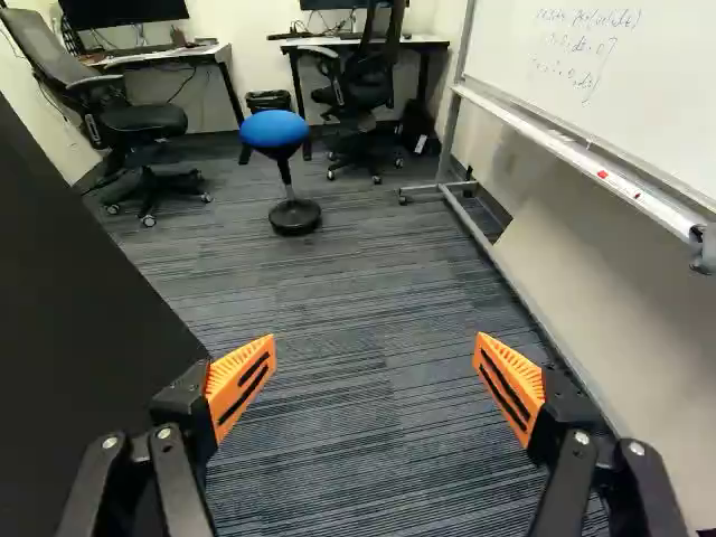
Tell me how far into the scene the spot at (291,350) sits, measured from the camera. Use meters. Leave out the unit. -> 1.08
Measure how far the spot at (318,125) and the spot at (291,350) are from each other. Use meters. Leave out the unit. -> 2.48
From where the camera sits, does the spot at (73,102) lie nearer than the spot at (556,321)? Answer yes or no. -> No.
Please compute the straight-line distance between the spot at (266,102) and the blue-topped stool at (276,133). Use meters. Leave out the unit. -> 1.49
